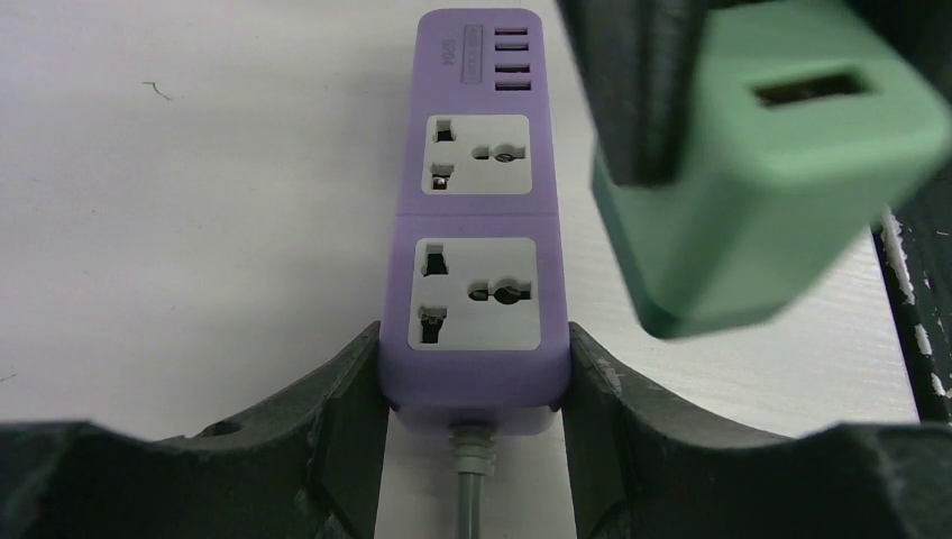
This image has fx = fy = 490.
**Question:** If a robot misplaced the teal plug onto the purple power strip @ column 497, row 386's location, which direction in the image fixes it, right or left?
1. right 2. left
**Answer:** 1.

**Question:** In the picture, is moving to the teal plug from the centre a move away from or towards the right edge?
1. towards 2. away from
**Answer:** 1.

**Question:** Does the teal plug miss out on being the less distant of it and the purple power strip from the lens?
1. yes 2. no
**Answer:** 2.

